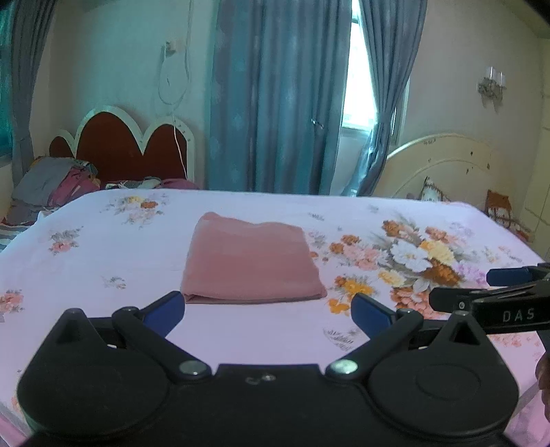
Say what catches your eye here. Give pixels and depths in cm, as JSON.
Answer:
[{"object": "pink garment", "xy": [251, 261], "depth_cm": 50.8}, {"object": "floral bed sheet", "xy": [103, 248], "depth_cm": 50.3}]

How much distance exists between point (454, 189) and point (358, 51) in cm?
131.8

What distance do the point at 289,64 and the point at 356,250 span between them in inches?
51.22

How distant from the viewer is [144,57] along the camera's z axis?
4.375ft

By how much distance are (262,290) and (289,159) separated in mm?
1336

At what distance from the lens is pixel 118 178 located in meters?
1.650

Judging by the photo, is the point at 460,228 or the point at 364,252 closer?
the point at 364,252

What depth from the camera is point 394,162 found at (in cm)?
163.4

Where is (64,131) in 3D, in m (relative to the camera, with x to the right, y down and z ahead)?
(-1.683, -0.830, 1.472)

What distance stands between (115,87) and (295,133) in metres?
1.378

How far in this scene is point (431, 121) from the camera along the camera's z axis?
4.958 ft

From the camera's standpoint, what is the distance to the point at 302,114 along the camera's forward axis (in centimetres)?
148.0

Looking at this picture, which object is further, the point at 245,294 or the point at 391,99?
the point at 391,99

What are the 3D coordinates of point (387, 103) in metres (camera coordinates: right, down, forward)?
(0.791, -0.860, 1.408)

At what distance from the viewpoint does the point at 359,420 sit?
4.1 centimetres

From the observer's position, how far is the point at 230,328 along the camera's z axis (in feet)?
1.192

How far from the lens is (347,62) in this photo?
1279 mm

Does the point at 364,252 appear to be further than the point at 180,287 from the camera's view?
Yes
